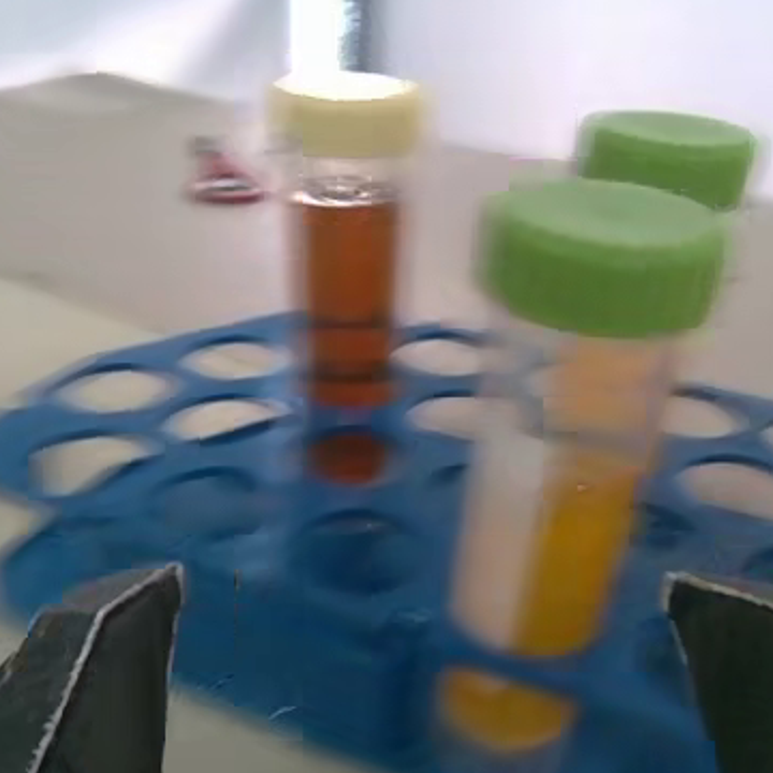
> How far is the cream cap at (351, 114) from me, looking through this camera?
About 17.4 centimeters.
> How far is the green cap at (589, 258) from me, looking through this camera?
About 10.7 centimeters.
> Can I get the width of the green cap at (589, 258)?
About 3.2 centimeters.
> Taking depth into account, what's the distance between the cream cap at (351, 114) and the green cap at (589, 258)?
About 8.9 centimeters.
